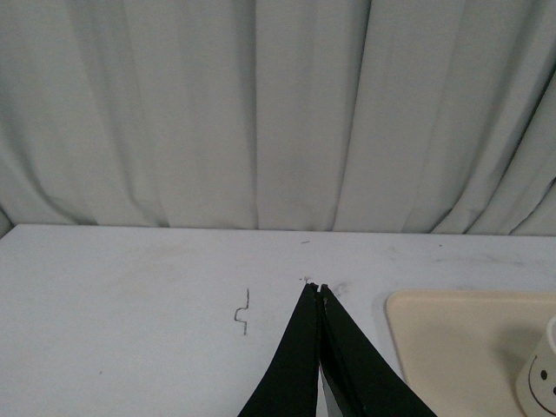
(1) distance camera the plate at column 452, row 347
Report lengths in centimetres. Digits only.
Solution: 37.9
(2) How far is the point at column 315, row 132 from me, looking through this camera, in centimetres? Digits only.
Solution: 43.3
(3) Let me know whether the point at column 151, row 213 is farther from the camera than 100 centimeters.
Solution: nope
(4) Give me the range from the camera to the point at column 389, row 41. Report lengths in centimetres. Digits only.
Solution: 36.2
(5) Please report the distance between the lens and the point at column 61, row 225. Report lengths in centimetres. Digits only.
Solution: 57.8
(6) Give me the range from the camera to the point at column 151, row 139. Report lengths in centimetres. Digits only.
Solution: 44.7
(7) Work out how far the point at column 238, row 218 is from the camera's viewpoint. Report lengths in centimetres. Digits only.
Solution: 54.3
